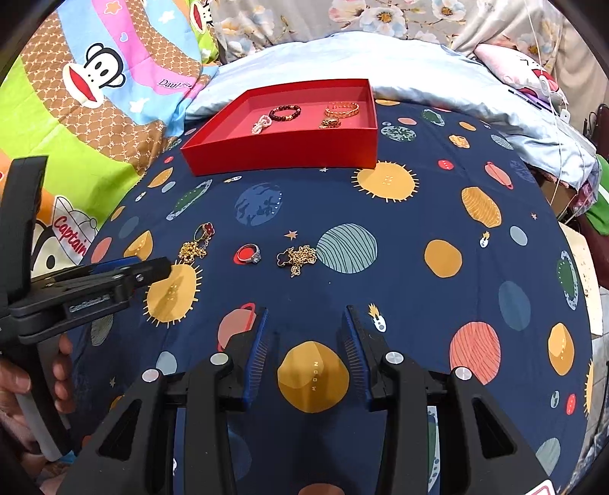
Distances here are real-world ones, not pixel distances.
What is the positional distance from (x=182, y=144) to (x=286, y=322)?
0.43m

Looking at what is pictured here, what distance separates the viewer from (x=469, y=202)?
0.20m

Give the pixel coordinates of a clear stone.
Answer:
(248,254)

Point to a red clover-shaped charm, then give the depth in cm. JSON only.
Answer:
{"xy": [209, 229], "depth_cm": 22.3}

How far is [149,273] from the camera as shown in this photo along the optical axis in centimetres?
15.1

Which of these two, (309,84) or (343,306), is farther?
(309,84)

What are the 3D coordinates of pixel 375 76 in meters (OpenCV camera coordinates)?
(0.146, -0.379, 0.375)

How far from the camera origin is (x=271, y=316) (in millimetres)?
165

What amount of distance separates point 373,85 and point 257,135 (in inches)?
11.42

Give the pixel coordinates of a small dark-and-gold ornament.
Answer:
(328, 123)

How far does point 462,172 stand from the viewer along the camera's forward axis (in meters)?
0.22

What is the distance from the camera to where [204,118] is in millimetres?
448

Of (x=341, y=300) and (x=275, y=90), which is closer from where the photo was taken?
(x=341, y=300)

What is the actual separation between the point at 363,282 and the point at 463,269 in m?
0.09

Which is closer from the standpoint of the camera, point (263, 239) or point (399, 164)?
point (263, 239)

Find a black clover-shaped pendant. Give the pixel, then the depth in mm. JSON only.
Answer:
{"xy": [281, 259], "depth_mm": 192}

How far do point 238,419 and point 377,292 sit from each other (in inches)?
5.19

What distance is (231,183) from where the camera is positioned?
257mm

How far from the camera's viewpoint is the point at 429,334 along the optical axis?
0.452ft

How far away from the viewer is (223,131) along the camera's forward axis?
0.34 metres

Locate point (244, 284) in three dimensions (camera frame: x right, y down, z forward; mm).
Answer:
(-49, 22, 184)
